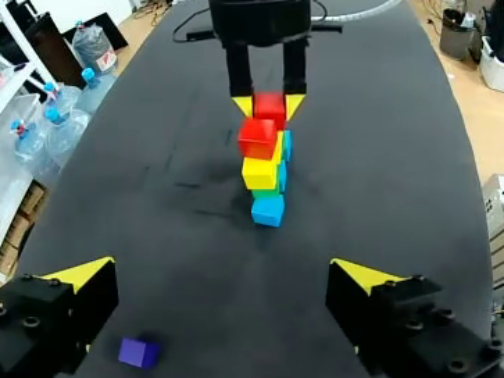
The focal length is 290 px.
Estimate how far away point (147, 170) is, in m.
0.439
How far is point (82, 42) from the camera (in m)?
1.874
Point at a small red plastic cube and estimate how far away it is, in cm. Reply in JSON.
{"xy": [257, 136], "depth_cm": 27.4}
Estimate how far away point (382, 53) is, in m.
0.479
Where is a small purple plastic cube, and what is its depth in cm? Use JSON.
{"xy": [138, 352], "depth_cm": 25.3}
